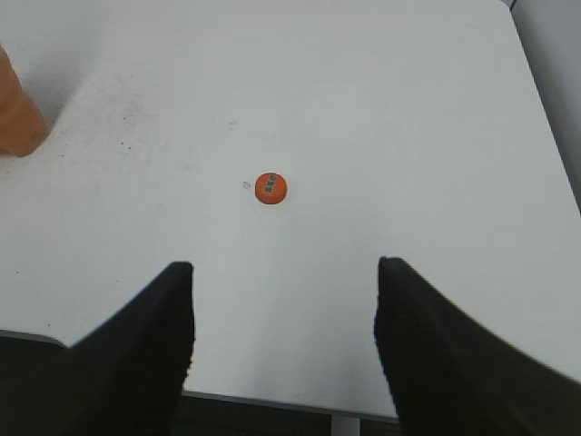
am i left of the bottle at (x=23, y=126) No
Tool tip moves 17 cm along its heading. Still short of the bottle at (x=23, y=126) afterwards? Yes
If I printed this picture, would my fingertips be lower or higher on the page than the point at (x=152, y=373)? Higher
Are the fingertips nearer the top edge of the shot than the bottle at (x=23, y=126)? No
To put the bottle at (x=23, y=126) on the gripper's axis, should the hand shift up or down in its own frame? Down
